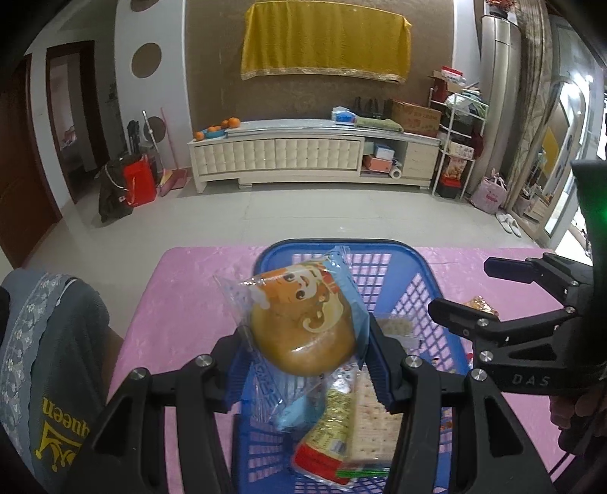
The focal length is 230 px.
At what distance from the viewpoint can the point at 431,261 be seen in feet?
1.292

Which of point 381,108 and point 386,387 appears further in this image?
point 381,108

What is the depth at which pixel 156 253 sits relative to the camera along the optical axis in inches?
39.62

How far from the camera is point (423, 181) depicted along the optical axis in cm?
147.4

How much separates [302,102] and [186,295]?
1540mm

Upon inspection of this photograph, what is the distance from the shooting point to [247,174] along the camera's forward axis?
1.377 metres

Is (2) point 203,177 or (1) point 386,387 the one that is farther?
(2) point 203,177

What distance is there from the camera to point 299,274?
3.66 inches

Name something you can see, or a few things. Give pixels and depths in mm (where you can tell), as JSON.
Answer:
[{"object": "wrapped round bun", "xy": [303, 330], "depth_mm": 84}, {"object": "grey garment", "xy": [45, 360]}]

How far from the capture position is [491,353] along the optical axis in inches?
2.79

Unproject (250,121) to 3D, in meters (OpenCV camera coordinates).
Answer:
(-0.397, -0.958, 1.443)

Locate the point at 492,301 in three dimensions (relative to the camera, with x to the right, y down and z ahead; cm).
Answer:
(34.0, 8.5, 31.9)

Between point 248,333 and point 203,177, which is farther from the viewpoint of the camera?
point 203,177

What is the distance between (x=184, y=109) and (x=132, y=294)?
1.312 metres

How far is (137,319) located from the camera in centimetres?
28.7

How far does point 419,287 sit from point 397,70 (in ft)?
5.467

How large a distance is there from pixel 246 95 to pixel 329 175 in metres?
0.835

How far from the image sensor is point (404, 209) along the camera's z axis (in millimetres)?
1317
